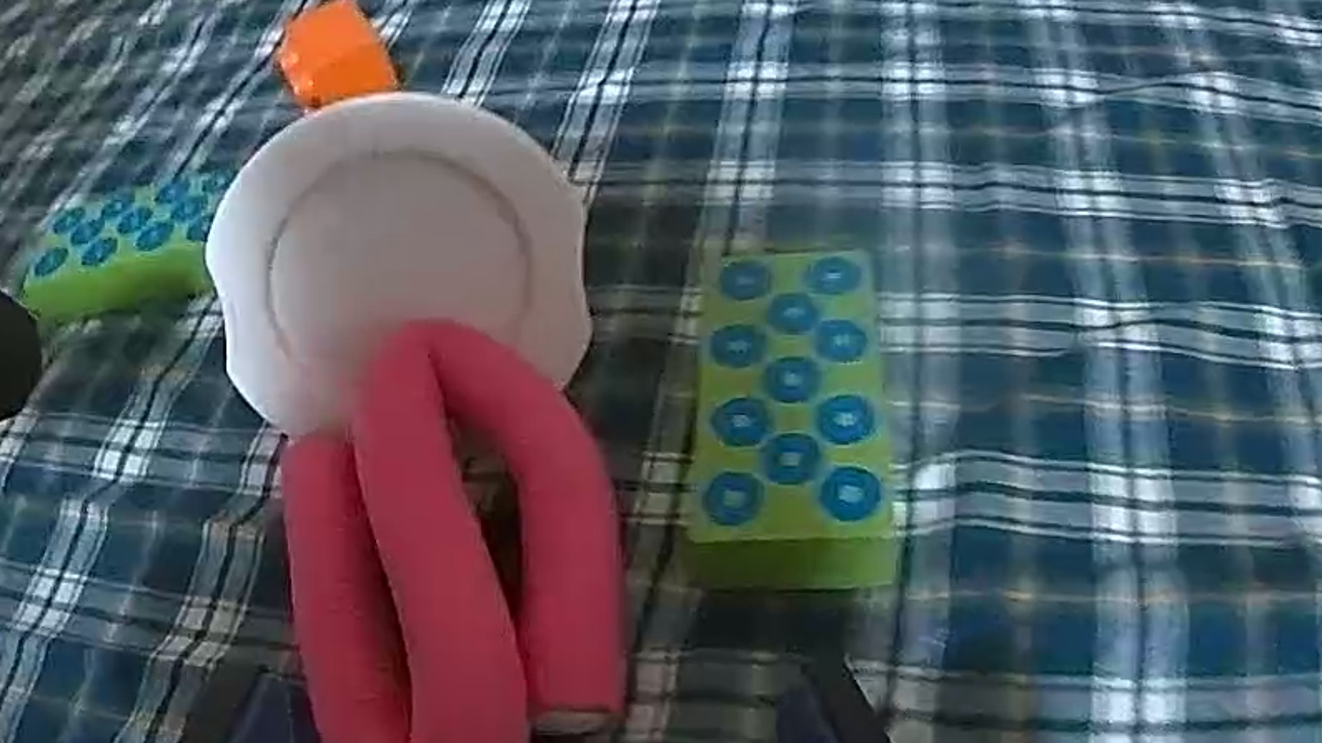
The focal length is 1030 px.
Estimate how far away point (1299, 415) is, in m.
0.148
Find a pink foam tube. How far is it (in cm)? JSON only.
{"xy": [428, 680], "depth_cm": 13.3}
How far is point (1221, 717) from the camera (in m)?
0.122
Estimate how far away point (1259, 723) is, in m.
0.119
